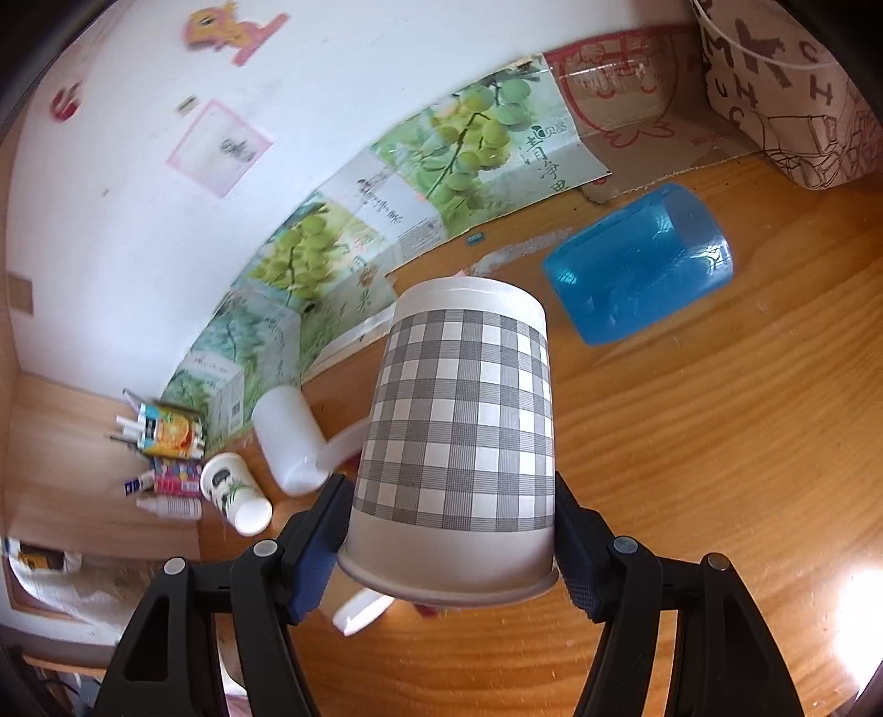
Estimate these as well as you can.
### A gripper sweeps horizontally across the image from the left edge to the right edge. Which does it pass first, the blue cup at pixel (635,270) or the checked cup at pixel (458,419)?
the checked cup

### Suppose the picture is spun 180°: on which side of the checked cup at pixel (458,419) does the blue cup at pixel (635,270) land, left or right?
left

